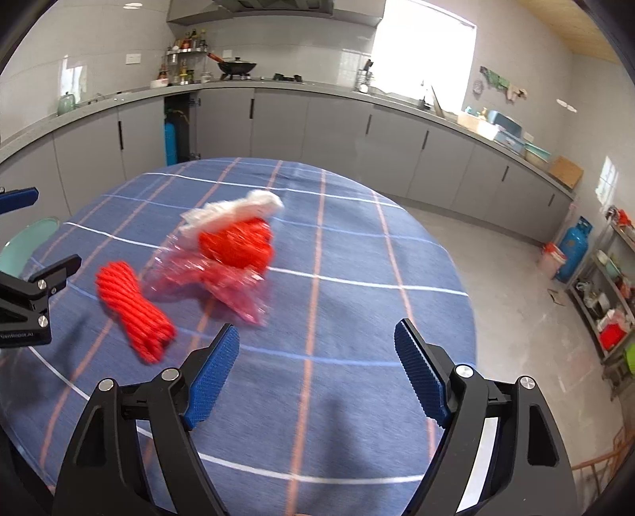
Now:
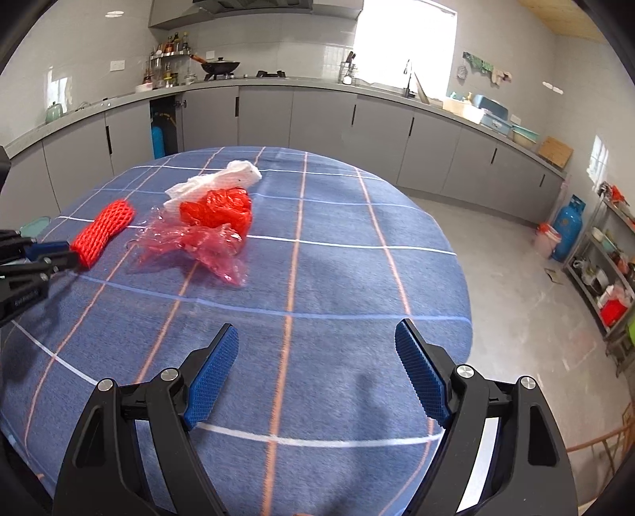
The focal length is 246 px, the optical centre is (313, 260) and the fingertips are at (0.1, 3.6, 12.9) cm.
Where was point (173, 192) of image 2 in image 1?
[190, 217]
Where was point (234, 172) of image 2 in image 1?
[256, 204]
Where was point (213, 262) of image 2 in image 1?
[233, 300]
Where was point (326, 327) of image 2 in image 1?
[344, 373]
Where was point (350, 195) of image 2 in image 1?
[368, 224]
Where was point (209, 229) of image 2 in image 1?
[230, 267]
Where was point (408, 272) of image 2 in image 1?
[423, 317]
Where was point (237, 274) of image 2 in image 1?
[257, 313]
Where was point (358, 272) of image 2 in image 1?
[376, 316]
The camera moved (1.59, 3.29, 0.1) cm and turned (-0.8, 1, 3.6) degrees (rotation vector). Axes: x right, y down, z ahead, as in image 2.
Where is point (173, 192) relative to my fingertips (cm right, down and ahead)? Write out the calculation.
Match in image 1: (190, 217)
Lens distortion: too large to triangulate
Estimated depth ≈ 21.3 cm
Right of the camera ≈ -14.2 cm
Down from the camera ≈ -6.9 cm
From the fingertips = (right, down, depth) - fingertips = (-14.2, -6.9, 21.3) - (0.1, 3.6, 12.9) = (-14.3, -10.5, 8.4) cm
Between the fingers? no
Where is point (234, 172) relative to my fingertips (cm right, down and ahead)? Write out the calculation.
Match in image 1: (256, 204)
Lens distortion: too large to triangulate
Estimated depth ≈ 21.1 cm
Right of the camera ≈ -7.4 cm
Down from the camera ≈ -8.2 cm
From the fingertips = (right, down, depth) - fingertips = (-7.4, -8.2, 21.1) - (0.1, 3.6, 12.9) = (-7.5, -11.8, 8.2) cm
Between the fingers? no
